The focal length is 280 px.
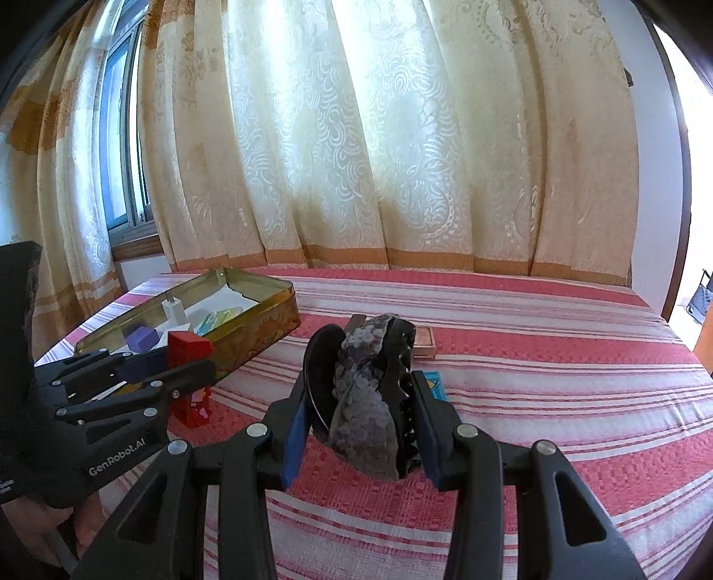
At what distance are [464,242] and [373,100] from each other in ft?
0.934

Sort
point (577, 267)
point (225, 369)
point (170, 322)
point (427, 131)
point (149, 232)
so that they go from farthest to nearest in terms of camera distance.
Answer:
point (149, 232), point (577, 267), point (427, 131), point (170, 322), point (225, 369)

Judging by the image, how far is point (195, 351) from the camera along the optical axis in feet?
0.496

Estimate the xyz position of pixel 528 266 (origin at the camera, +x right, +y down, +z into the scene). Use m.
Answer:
(0.298, -0.072, 0.416)

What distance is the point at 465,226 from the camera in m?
0.409

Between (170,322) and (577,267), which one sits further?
(577,267)

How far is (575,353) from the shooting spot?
231 mm

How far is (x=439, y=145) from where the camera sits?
346 millimetres

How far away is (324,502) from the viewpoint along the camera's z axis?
0.136 meters

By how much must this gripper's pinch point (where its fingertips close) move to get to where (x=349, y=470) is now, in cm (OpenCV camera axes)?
(-0.8, 7.1, 2.9)

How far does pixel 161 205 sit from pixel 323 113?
1.554ft

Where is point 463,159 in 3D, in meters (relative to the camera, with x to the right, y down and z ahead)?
(0.158, -0.226, 0.356)

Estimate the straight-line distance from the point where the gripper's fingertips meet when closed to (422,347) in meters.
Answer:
0.134

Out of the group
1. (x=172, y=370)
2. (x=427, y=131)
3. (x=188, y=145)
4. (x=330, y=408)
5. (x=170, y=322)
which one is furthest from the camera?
(x=188, y=145)

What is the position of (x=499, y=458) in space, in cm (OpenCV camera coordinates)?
(3.9, 4.2, 6.0)

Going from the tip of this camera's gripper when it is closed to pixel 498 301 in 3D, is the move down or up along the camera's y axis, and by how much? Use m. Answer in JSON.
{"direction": "up", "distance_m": 0.044}

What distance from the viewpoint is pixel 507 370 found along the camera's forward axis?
9.00 inches

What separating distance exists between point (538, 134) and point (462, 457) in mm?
463

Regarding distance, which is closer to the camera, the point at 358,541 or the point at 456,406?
the point at 358,541

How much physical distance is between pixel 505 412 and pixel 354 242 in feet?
1.208

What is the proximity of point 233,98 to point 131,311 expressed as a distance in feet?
1.307

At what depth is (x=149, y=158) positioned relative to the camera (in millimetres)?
453

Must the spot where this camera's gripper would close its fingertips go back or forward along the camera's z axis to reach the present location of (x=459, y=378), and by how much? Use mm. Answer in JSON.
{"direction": "forward", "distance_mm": 99}

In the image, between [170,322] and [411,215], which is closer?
[170,322]

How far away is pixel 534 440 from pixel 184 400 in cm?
24.7

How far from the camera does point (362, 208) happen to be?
43.1 centimetres

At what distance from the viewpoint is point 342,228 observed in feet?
1.514
